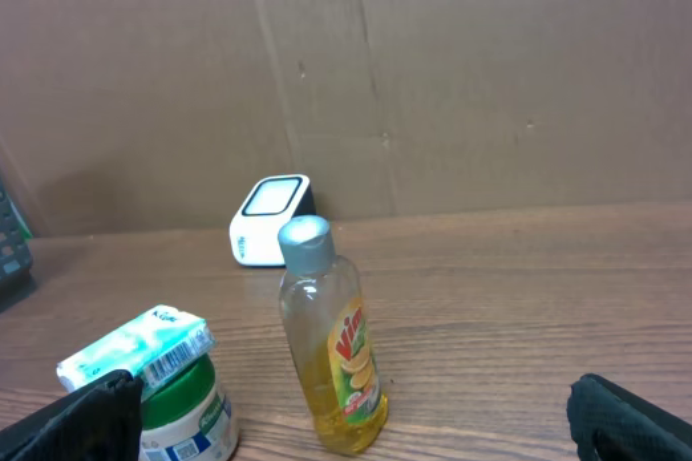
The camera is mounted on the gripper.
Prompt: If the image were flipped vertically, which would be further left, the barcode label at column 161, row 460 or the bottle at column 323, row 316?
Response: The barcode label.

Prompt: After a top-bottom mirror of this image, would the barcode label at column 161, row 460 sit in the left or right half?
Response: Left.

